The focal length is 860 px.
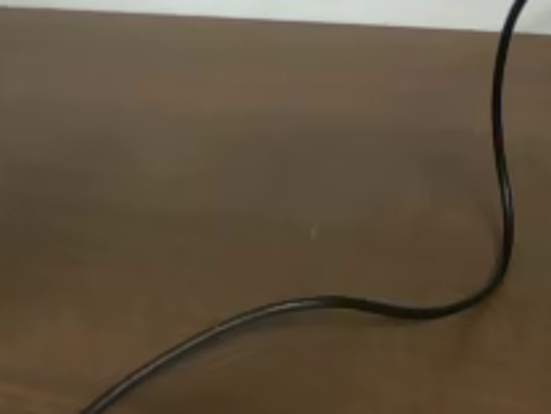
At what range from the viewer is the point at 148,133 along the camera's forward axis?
0.526m

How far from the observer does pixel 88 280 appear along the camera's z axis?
412 mm

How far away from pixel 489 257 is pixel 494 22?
0.269 meters

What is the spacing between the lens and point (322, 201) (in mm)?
446

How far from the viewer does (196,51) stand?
62.3 centimetres

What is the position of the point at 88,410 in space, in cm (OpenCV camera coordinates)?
(-6.9, 7.6, 34.3)

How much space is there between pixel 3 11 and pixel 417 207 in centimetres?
44.8

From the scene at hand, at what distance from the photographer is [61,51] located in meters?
0.646

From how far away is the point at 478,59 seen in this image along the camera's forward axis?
572mm

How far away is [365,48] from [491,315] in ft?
0.951

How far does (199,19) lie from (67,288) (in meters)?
0.322

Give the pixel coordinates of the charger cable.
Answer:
(504, 207)

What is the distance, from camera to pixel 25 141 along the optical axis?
0.535m

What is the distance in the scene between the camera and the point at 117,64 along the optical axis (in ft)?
2.027

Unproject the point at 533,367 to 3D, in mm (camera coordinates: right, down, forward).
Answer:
(102, 63, 333)
